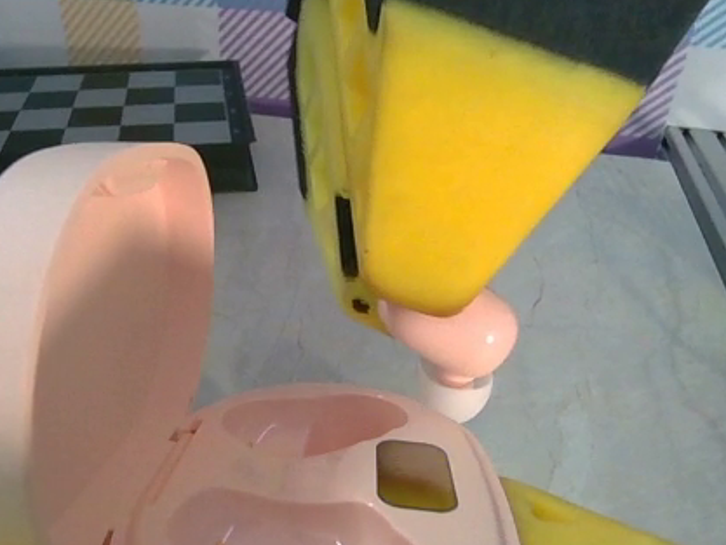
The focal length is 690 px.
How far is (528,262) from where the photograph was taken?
1.488 ft

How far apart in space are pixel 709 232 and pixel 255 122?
38.1 centimetres

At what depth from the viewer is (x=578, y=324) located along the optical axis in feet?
1.316

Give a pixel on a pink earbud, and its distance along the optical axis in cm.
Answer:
(455,342), 9.9 cm

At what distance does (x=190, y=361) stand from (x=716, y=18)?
2.124 feet

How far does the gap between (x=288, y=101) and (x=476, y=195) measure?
25.59 inches

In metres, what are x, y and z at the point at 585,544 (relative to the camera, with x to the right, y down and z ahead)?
(0.022, 0.027, 0.070)

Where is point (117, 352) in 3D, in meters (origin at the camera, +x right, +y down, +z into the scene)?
(-0.028, 0.009, 0.075)

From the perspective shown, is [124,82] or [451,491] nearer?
[451,491]

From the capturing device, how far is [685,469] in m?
0.319

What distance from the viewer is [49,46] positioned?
0.717 meters

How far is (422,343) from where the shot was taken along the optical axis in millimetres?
100

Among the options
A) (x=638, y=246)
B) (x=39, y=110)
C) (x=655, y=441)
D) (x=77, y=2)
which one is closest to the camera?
(x=655, y=441)

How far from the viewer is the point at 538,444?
324 millimetres

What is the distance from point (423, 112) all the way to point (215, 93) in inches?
20.14

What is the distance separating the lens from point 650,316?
412 millimetres

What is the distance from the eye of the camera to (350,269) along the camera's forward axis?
0.357 ft

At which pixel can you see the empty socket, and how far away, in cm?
[291, 432], 8.9 cm

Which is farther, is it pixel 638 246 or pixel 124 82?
pixel 124 82
